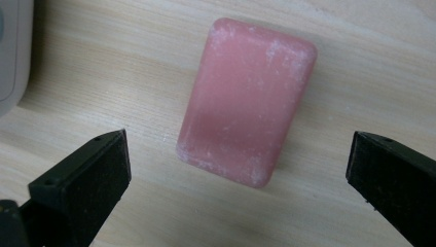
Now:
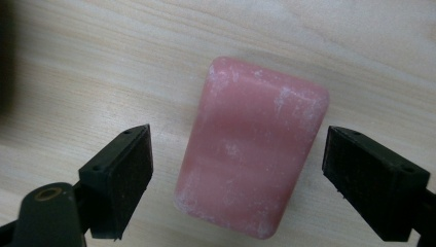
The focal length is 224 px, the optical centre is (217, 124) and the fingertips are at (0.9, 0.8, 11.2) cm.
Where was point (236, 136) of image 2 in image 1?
[232, 85]
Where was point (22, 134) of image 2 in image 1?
[46, 99]
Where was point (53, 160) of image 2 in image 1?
[72, 123]
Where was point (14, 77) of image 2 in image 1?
[43, 48]
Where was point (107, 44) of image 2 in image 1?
[123, 17]
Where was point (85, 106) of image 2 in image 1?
[102, 73]
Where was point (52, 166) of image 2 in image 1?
[70, 129]
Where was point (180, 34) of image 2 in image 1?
[187, 7]
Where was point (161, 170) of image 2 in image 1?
[167, 132]
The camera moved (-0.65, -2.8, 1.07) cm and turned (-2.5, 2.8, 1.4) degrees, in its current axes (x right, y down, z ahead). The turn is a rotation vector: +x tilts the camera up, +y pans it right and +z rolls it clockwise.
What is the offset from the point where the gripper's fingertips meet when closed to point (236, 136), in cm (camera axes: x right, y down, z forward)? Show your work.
In image 1: (232, 85)
Lens distortion: small
With the camera's turn undone = (232, 85) rotated by (2.5, -2.8, -1.4) degrees = (220, 75)
Disparity in y = 75 - 136 = -61 px
Pixels from centre = 75 - 124 = -49 px
Depth = (focal length * move down - pixels from centre * move ahead) / disparity = (224 * (-2.8) - (-49) * 1.07) / (-61) = (-627.2 - (-52.43)) / (-61) = -574.77 / (-61) = 9.4 cm
Right of the camera = (x - centre x) * depth / focal length = (236 - 217) * 9.4 / 224 = 0.8 cm
Down from the camera = (y - centre y) * depth / focal length = (136 - 124) * 9.4 / 224 = 0.5 cm
Offset = (right, down, depth) - fingertips = (0.8, 0.5, 9.4) - (0.9, 0.8, 11.2) = (-0.1, -0.3, -1.8) cm
Between the fingers? yes
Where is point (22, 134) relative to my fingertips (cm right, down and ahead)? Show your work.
In image 1: (46, 99)
Lens distortion: small
With the camera's turn undone = (46, 99) rotated by (2.5, -2.8, -1.4) degrees = (26, 92)
Disparity in y = 92 - 134 = -42 px
Pixels from centre = 92 - 124 = -32 px
Depth = (focal length * move down - pixels from centre * move ahead) / disparity = (224 * (-2.8) - (-32) * 1.07) / (-42) = (-627.2 - (-34.24)) / (-42) = -592.96 / (-42) = 14.1 cm
Right of the camera = (x - centre x) * depth / focal length = (22 - 217) * 14.1 / 224 = -12.3 cm
Down from the camera = (y - centre y) * depth / focal length = (134 - 124) * 14.1 / 224 = 0.6 cm
Offset = (right, down, depth) - fingertips = (-12.3, 0.6, 14.1) - (0.9, 0.8, 11.2) = (-13.2, -0.2, 2.9) cm
Between the fingers? no
